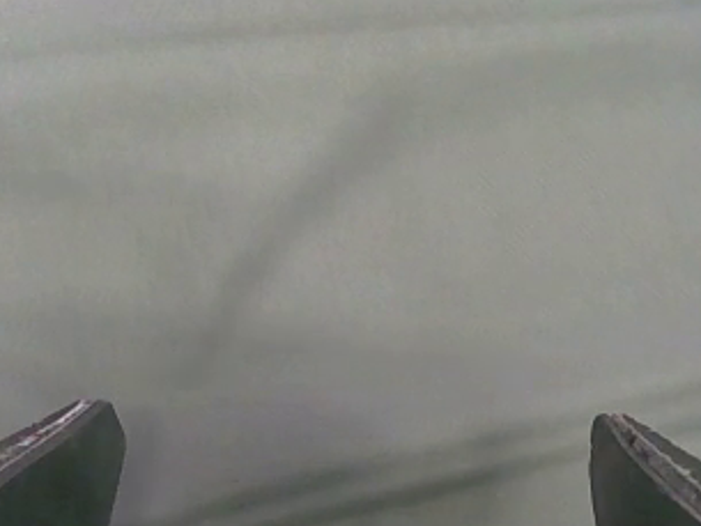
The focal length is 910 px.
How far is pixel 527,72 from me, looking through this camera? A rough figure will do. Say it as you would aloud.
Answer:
twenty-one centimetres
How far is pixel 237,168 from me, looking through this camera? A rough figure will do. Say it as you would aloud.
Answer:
nineteen centimetres
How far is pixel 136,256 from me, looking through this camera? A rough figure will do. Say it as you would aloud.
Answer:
eighteen centimetres
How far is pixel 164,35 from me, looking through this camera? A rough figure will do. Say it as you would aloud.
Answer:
nineteen centimetres
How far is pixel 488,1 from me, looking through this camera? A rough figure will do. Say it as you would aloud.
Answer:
twenty-one centimetres
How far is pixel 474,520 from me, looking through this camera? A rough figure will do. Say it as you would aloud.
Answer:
twenty centimetres
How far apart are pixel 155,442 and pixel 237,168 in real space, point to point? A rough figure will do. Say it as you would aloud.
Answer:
six centimetres
